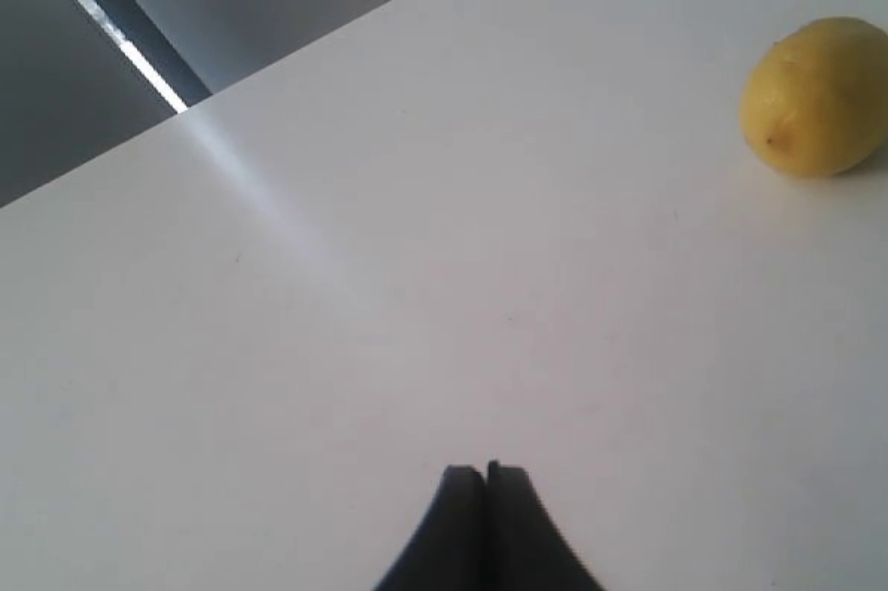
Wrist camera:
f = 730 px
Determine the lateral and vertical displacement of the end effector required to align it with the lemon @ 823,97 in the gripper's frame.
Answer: 12 cm right; 5 cm up
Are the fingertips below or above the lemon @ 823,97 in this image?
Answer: below
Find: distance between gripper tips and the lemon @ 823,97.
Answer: 22 cm
